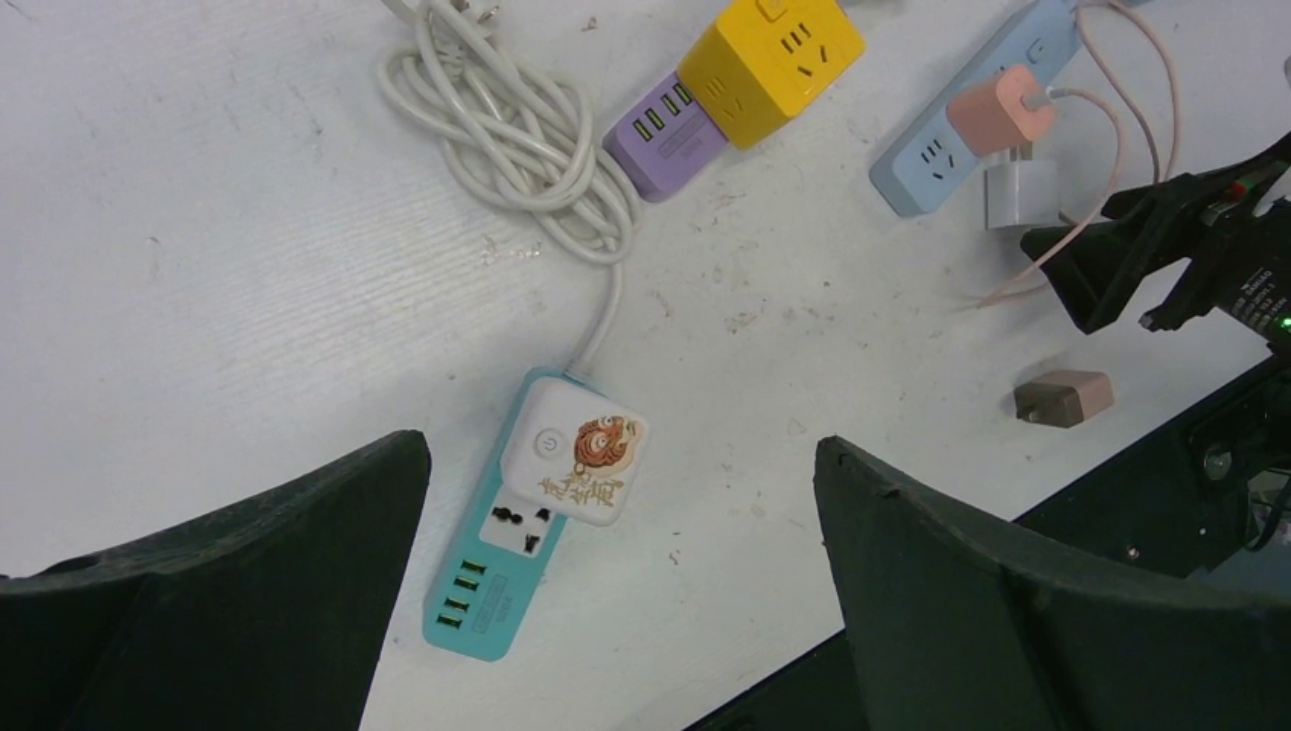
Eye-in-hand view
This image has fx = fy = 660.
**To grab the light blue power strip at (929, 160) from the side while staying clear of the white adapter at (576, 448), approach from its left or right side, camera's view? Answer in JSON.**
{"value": "right"}

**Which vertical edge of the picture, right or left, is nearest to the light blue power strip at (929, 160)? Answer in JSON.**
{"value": "right"}

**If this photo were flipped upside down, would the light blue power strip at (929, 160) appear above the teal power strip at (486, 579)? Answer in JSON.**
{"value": "no"}

